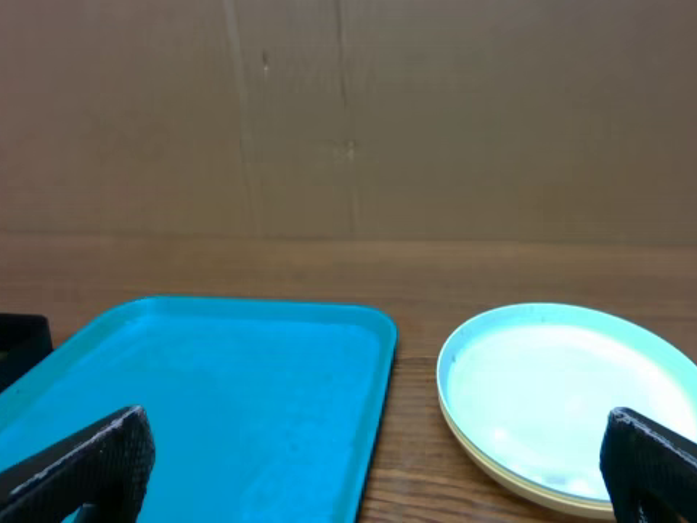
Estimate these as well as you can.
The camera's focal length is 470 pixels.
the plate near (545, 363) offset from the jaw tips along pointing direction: 9.4in.
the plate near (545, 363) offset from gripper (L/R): Right 5.3in.
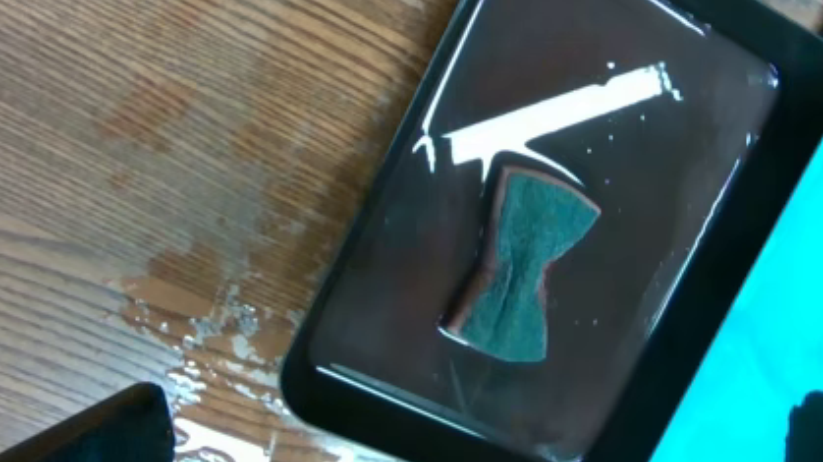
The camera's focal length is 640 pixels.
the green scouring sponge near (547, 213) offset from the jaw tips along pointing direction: 7.9in.
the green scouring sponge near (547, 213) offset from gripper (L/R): Right 1.2in.
